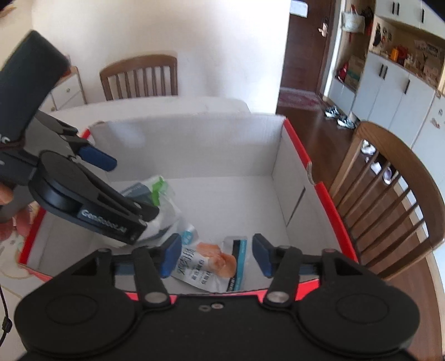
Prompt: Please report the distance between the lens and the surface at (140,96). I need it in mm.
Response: 1090 mm.

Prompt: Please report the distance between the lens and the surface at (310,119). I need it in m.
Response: 2.067 m.

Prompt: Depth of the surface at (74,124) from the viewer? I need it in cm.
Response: 45.9 cm.

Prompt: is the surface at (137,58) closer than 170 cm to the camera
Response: Yes.

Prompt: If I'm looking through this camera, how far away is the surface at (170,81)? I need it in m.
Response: 1.023 m.

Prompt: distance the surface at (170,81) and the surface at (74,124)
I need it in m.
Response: 0.717 m.

